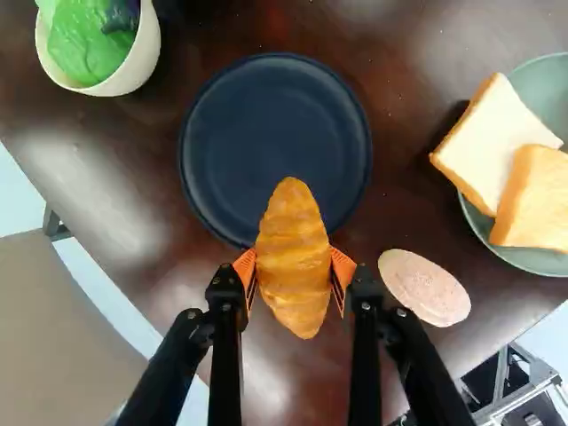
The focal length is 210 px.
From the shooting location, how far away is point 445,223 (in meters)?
0.27

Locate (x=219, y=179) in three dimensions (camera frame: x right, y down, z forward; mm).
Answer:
(-103, -59, 300)

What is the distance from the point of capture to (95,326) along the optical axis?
18.81 inches

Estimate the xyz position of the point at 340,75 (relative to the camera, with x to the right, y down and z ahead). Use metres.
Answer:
(0.062, -0.189, 0.272)

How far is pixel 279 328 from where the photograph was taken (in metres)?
0.32

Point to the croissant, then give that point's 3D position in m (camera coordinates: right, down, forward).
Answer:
(298, 258), at (0.004, 0.026, 0.150)

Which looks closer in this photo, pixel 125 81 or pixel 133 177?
pixel 125 81

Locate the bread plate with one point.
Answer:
(524, 258)

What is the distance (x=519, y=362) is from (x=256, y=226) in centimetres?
82.9

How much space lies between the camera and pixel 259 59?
267 millimetres

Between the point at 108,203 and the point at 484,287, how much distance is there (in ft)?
1.84

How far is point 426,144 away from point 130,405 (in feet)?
1.13

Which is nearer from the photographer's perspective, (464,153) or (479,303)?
(464,153)

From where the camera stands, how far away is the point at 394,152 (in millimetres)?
273

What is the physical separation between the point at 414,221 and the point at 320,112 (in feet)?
0.62

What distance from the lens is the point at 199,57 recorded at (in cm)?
29.4

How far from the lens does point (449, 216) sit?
0.890ft

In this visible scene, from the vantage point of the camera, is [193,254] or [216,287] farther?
[193,254]

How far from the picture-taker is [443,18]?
9.68 inches
